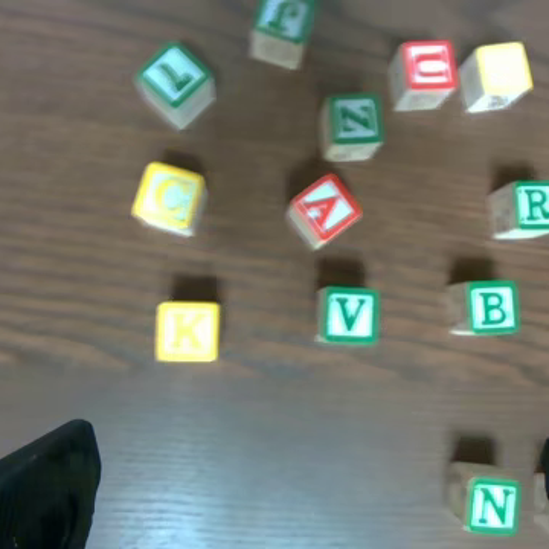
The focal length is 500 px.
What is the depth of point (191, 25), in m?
0.303
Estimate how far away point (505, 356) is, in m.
0.313
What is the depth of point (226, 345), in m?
0.289
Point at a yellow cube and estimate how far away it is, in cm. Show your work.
Position in the image: (170, 200)
Edges: (140, 188), (201, 209)
Size in pixels = √((201 - 140)² + (209 - 188)²) = 65 px
True size ≈ 3.3 cm
Depth = focal length × true size / size in pixels = 500 × 3.3 / 65 = 25.4 cm
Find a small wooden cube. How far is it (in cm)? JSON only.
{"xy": [173, 81], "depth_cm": 26.8}
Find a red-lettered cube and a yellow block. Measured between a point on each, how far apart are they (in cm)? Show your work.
Red-lettered cube: at (424, 81), depth ≈ 28.9 cm
Yellow block: at (186, 334), depth ≈ 25.7 cm
Gap in the image plane ≈ 19.4 cm
Depth gap = 28.9 - 25.7 = 3.2 cm
Total distance = √(gap in the image plane² + depth gap²) = √(19.4² + 3.2²) = 19.7 cm
